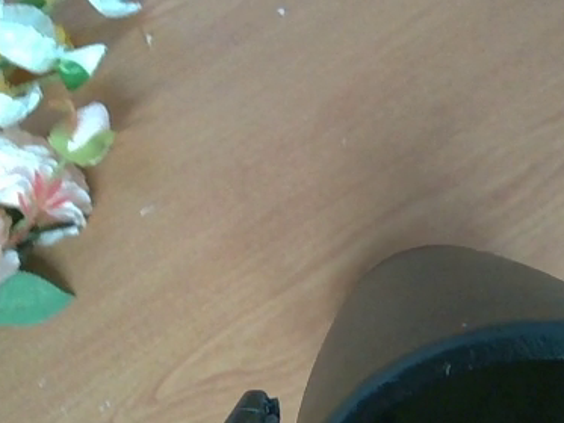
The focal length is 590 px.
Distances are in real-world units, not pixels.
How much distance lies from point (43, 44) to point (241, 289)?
0.504 ft

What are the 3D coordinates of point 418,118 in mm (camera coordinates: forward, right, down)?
(301, 70, -48)

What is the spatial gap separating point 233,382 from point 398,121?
15.7 cm

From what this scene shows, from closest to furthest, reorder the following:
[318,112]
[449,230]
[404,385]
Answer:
[404,385] < [449,230] < [318,112]

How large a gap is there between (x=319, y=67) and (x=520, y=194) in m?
0.123

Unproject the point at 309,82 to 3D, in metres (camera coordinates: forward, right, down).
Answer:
(0.316, 0.015, -0.069)

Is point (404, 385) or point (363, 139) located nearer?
point (404, 385)

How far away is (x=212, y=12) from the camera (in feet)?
1.098

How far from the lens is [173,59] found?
335 mm

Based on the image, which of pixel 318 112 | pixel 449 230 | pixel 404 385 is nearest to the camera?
pixel 404 385

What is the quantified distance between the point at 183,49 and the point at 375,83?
0.361 feet

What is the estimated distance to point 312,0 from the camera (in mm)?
323

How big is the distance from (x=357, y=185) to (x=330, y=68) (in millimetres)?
65

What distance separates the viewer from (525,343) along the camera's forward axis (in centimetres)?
7.3

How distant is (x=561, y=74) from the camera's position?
0.950 ft

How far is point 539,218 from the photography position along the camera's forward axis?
281mm

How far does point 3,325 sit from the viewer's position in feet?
1.076

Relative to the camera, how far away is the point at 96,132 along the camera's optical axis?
0.960 feet

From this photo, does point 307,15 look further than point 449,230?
Yes

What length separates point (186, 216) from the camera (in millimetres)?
317

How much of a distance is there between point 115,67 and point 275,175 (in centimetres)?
11.6

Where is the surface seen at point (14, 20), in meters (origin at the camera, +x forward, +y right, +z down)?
(0.284, -0.127, -0.091)
